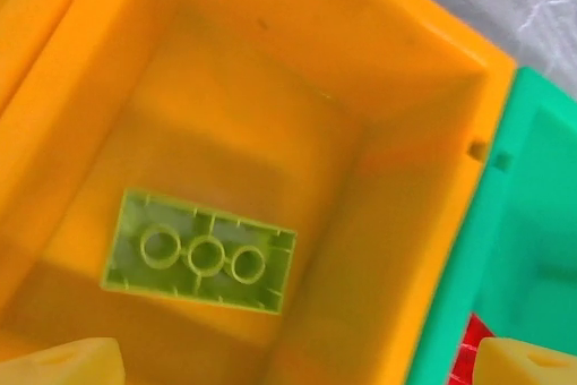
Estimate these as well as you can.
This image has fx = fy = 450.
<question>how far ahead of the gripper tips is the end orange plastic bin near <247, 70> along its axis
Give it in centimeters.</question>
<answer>12.6 centimeters.</answer>
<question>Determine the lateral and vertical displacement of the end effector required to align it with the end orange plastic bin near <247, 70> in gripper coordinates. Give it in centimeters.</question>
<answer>Left: 2.2 centimeters; up: 3.8 centimeters.</answer>
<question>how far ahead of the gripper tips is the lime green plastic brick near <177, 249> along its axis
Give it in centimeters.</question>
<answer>6.1 centimeters.</answer>
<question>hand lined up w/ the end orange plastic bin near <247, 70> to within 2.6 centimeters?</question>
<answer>No.</answer>
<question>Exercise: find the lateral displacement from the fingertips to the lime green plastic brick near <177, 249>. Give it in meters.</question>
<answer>Left: 0.041 meters.</answer>
